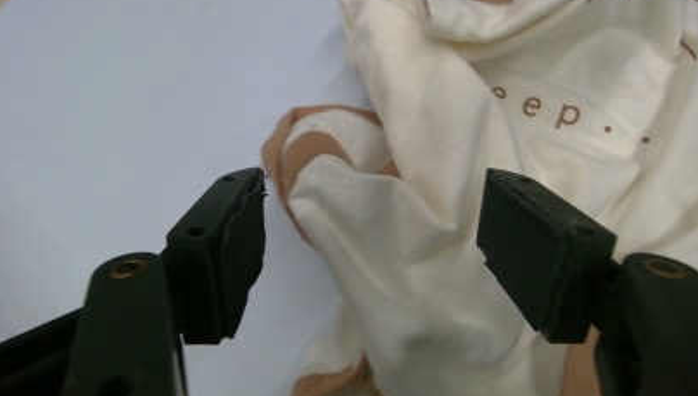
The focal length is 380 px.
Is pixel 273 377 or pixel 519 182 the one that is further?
pixel 273 377

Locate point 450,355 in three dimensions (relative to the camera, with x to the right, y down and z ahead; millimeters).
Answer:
(28, 43, 102)

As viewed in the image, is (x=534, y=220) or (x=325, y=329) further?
(x=325, y=329)

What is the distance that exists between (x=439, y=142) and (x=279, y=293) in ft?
0.29

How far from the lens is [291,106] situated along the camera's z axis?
0.595 ft

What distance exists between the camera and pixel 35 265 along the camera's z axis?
0.18 m

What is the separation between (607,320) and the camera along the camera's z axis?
67 millimetres

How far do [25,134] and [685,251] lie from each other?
0.31m

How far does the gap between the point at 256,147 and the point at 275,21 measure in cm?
7.4

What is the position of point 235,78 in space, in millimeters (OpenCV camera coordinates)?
(-59, -62, 193)

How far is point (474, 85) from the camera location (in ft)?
0.38

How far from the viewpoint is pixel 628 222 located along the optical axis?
4.69 inches

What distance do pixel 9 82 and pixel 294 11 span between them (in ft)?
0.60

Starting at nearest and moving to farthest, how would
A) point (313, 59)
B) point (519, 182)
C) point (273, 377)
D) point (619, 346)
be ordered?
point (619, 346), point (519, 182), point (273, 377), point (313, 59)

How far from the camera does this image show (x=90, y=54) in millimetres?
220

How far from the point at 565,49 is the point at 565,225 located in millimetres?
104

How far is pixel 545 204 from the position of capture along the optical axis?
3.18 inches

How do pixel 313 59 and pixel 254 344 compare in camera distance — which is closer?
pixel 254 344

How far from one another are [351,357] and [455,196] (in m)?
0.07

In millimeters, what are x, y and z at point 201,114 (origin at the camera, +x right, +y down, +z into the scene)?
(-75, -42, 190)

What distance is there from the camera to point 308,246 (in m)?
0.16

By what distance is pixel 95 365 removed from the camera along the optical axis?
5.1 centimetres

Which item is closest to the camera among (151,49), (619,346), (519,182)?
(619,346)
